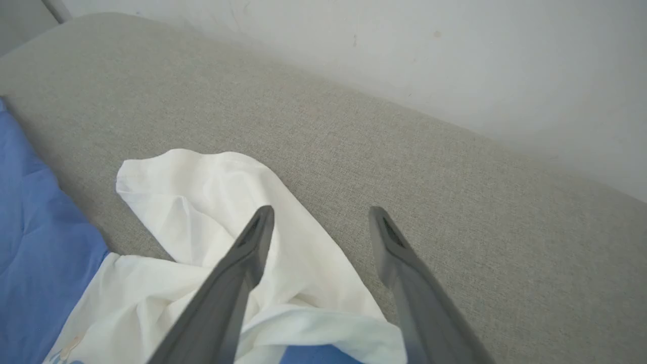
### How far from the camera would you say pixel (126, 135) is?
26.2 cm.

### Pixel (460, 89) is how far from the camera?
40.2 cm.

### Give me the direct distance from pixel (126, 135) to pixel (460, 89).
46.7 cm.

